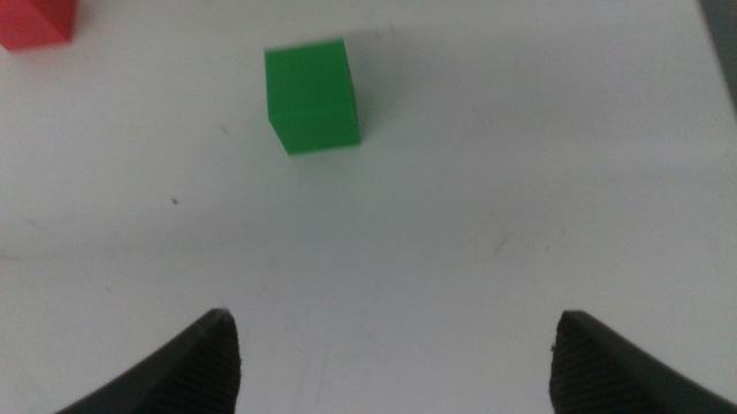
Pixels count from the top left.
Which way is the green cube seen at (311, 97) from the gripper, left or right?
left
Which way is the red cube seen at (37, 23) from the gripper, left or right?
left
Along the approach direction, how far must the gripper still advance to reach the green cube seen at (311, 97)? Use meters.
0.222
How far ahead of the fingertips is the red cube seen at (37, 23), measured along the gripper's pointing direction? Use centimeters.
30.7
